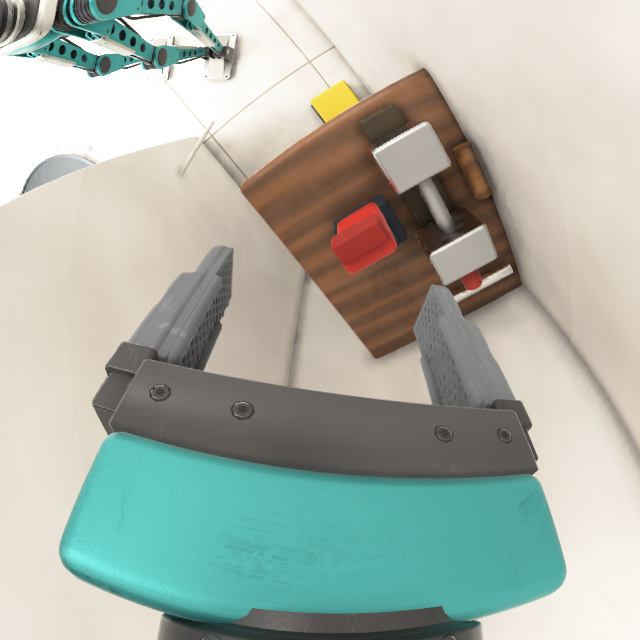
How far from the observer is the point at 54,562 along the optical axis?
216mm

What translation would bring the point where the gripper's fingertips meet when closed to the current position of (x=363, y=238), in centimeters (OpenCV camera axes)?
(4.6, -8.0, 21.0)

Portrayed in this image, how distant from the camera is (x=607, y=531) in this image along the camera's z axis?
0.225 m

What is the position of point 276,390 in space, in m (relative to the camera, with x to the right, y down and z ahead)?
(-0.009, 0.015, 0.066)

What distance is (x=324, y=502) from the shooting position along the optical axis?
0.047 meters

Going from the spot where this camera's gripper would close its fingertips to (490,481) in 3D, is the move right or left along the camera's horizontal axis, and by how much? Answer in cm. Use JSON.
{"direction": "right", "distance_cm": 3.1}

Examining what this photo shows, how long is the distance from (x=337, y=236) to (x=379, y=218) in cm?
5.6

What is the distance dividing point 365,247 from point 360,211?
4.78 inches

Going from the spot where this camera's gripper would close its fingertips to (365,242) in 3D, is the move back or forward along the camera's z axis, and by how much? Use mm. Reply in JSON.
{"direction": "forward", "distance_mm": 213}

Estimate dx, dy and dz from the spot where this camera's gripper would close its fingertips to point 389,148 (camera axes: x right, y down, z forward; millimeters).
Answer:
(93, -227, 246)

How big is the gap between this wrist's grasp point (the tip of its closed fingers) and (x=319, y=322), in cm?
91.1

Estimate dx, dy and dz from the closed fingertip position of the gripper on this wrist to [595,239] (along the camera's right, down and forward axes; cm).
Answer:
(28.3, -6.9, 8.7)

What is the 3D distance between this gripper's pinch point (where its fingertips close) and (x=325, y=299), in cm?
100.6

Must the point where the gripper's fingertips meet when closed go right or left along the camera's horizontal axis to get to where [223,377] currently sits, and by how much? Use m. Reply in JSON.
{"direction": "left", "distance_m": 0.026}

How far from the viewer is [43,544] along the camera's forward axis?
21.8cm

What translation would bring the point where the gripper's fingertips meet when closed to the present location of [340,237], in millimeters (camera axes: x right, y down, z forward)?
(20, -84, 221)

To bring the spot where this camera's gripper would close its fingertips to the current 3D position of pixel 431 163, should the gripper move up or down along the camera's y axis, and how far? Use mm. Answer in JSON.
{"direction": "up", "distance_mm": 212}

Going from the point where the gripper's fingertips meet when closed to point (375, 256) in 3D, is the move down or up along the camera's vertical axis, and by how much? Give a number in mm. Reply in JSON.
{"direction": "up", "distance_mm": 63}

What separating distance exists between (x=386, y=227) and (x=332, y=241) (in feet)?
0.226

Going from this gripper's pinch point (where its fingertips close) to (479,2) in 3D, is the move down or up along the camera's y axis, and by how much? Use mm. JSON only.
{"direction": "up", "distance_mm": 270}
